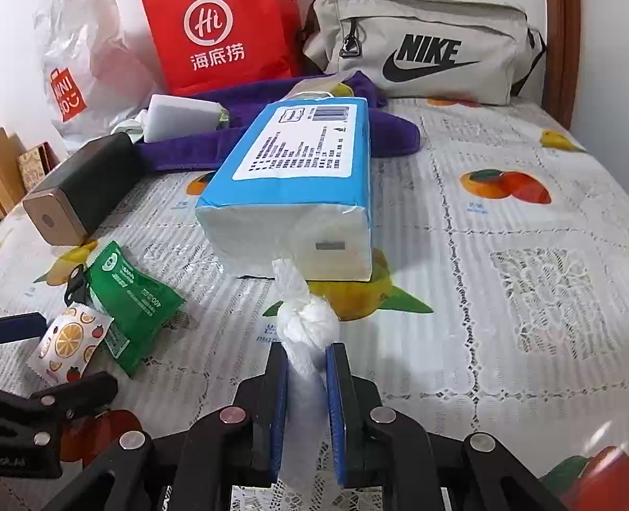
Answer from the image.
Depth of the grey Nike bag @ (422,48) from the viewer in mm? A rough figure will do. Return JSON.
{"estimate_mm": 363}

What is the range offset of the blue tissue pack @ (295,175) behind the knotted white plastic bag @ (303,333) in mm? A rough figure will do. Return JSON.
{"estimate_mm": 47}

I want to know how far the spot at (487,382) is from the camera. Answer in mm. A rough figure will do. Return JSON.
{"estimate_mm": 124}

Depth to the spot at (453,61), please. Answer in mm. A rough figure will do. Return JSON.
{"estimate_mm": 364}

